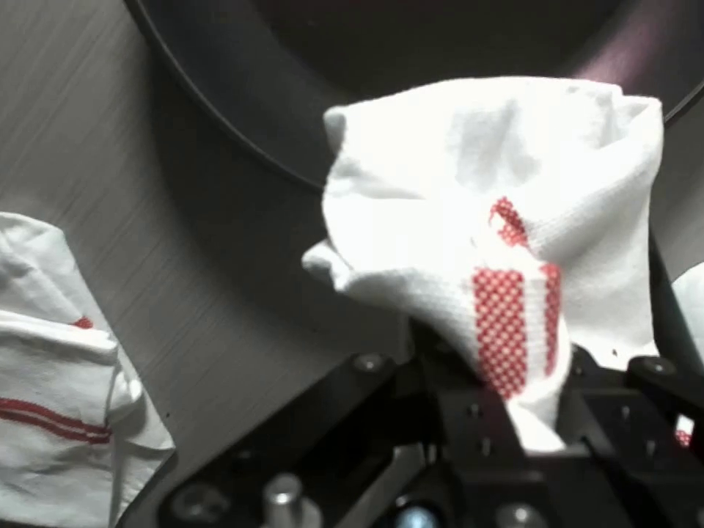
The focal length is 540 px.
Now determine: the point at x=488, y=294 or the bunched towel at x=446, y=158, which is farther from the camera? The bunched towel at x=446, y=158
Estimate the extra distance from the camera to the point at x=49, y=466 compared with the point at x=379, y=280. About 10.8 inches
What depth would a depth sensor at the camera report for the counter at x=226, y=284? About 14.2 inches
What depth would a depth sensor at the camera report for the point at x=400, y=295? About 4.5 inches
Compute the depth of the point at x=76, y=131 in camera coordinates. About 11.9 inches
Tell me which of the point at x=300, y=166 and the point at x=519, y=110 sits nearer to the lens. The point at x=519, y=110
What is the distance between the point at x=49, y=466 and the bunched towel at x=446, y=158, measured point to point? About 15.3 inches
